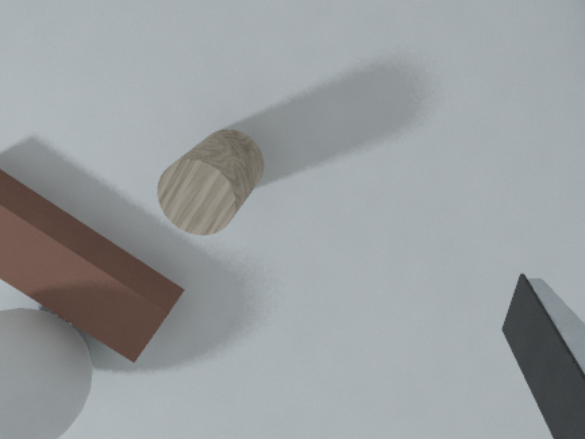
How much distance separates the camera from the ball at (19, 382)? 7.0 inches
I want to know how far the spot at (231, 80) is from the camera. 6.4 inches
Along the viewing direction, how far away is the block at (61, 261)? 7.3 inches
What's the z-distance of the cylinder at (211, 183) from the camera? 5.6 inches
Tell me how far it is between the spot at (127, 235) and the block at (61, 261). 1.0 inches
